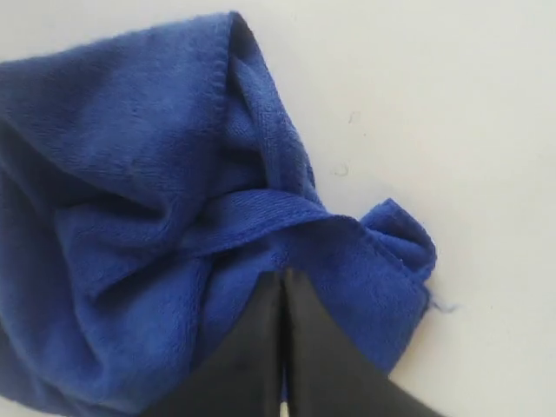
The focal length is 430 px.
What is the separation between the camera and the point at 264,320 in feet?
0.292

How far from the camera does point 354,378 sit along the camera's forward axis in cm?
6.9

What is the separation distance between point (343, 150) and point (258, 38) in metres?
0.078

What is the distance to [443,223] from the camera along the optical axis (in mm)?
226

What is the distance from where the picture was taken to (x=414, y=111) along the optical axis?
0.230 m

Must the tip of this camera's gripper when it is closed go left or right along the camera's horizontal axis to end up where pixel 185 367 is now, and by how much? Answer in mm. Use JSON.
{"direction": "left", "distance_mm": 32}

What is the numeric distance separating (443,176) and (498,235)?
41 millimetres

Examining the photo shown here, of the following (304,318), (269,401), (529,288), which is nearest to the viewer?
(269,401)

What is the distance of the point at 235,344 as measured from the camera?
3.16 inches

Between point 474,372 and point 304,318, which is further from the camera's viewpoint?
point 474,372

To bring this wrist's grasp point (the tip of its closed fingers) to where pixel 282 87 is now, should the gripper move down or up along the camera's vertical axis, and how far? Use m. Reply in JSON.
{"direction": "up", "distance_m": 0.088}

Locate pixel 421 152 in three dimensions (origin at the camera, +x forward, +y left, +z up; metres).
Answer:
(0.228, -0.077, 0.020)

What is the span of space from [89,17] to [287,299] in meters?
0.222

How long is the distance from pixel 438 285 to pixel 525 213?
5.8 centimetres

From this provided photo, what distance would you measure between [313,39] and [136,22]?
0.101m

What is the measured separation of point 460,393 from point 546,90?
6.40 inches

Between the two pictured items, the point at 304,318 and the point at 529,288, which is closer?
the point at 304,318

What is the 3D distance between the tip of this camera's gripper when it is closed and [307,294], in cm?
2.1

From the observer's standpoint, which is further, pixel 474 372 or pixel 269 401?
pixel 474 372

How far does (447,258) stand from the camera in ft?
0.738

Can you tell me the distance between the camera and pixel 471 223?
225 millimetres

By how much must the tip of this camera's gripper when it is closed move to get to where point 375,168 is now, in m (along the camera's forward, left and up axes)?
(0.110, -0.052, 0.043)

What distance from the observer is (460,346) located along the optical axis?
223 mm

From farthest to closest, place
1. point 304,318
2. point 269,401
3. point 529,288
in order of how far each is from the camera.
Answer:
point 529,288 → point 304,318 → point 269,401

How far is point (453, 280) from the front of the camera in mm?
224

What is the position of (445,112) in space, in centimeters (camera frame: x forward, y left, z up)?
(22.8, -9.0, 4.1)

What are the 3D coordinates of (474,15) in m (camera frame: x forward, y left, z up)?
(0.230, -0.105, 0.093)
